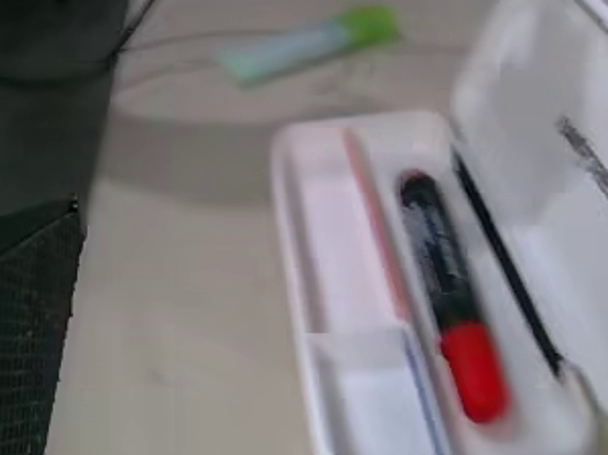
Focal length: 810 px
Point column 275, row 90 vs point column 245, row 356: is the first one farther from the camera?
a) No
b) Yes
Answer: b
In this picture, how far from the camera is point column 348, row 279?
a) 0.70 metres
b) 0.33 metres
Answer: b
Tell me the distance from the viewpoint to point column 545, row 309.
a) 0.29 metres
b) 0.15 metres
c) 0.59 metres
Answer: a
